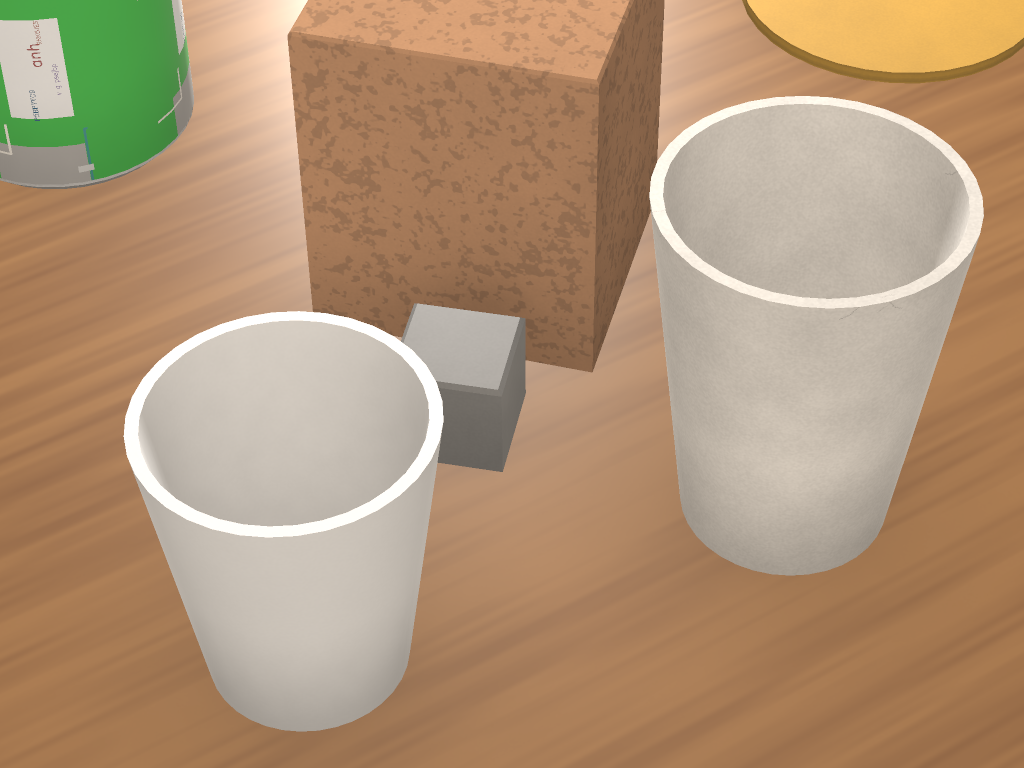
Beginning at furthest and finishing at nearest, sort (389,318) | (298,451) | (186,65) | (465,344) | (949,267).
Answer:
(186,65) → (389,318) → (465,344) → (298,451) → (949,267)

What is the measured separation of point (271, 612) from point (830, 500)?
0.444 feet

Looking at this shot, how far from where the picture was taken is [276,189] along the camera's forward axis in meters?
0.66

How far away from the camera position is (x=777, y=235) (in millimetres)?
548

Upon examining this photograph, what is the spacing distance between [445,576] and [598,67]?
12.7cm

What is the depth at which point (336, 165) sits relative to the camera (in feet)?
1.89

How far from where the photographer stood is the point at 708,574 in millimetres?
552

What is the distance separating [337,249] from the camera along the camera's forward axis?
0.60m

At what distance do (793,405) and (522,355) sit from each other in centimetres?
10.0

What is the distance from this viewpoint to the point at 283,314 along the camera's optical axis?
19.92 inches

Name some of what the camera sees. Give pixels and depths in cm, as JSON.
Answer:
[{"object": "box", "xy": [477, 159], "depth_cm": 56.2}]

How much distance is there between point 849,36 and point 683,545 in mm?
215

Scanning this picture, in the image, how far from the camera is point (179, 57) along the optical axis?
65.8 cm

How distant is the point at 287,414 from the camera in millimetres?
520

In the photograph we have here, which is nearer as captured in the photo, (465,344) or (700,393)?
(700,393)

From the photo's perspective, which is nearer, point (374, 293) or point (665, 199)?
point (665, 199)

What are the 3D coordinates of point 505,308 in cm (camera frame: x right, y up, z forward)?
(-0.2, 2.0, 59.4)

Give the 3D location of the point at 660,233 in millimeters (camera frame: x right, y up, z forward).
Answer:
(32, 33, 495)
